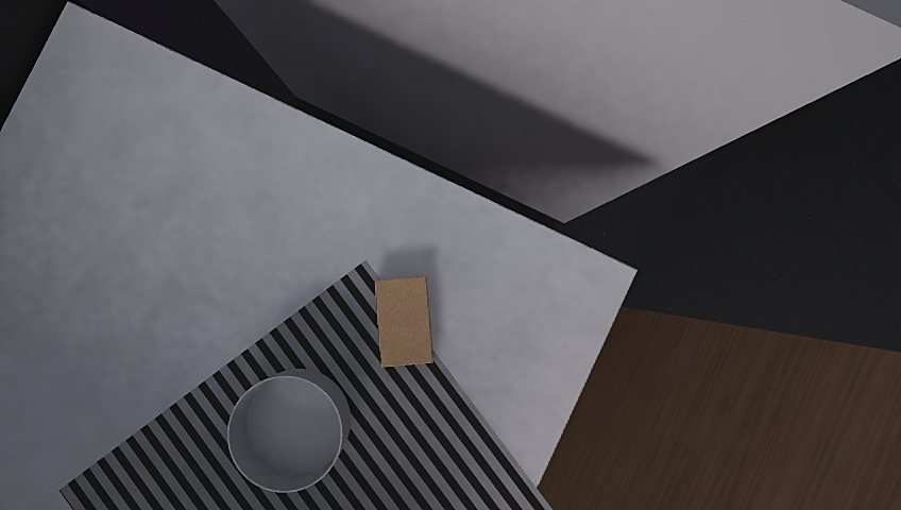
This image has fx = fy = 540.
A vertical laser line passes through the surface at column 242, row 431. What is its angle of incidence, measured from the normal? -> ~87°
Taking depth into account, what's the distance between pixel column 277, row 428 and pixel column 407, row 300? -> ~224 mm
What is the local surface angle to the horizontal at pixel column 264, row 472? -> ~89°
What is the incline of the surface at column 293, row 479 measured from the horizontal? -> ~89°
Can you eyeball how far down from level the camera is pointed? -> ~87°
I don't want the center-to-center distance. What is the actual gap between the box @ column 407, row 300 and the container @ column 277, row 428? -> ~60 mm
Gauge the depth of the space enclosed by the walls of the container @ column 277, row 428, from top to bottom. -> ~51 mm
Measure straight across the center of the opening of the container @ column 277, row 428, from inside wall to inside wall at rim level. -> ~126 mm
